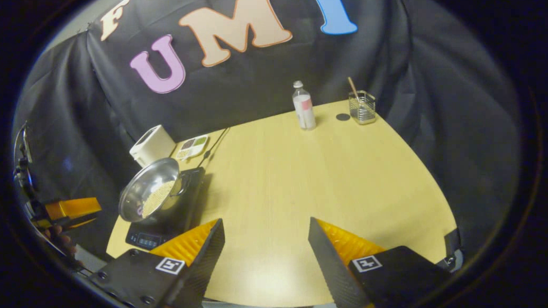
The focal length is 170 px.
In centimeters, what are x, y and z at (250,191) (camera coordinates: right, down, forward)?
(-6.5, 11.8, 45.6)

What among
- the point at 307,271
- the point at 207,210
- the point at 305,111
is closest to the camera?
the point at 307,271

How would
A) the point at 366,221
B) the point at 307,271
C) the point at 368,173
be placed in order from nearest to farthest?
1. the point at 307,271
2. the point at 366,221
3. the point at 368,173

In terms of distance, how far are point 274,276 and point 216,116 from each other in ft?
2.445

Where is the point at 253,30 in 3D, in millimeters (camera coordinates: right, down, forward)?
(-71, -520, 469)

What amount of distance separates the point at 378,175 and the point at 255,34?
66.4 centimetres

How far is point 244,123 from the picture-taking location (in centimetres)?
79.6

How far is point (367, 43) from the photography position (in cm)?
47.0

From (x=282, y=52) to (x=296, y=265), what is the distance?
2.437ft

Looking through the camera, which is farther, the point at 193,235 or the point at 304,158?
the point at 304,158

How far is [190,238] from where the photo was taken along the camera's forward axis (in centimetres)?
9.8

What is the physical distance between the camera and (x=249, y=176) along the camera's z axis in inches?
19.99

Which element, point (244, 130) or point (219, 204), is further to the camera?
point (244, 130)

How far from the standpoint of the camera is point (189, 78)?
0.599m

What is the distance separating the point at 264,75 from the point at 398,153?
57.7 centimetres

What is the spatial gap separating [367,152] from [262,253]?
1.312 ft

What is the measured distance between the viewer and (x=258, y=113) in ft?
2.470

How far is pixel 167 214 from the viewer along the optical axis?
1.099ft

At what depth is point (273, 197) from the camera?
41.6cm

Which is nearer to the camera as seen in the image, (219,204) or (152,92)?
(219,204)

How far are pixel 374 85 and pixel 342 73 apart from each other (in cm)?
17.7

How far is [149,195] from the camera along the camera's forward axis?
44.4cm

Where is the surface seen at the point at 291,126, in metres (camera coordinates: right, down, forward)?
(0.069, -0.127, 0.666)
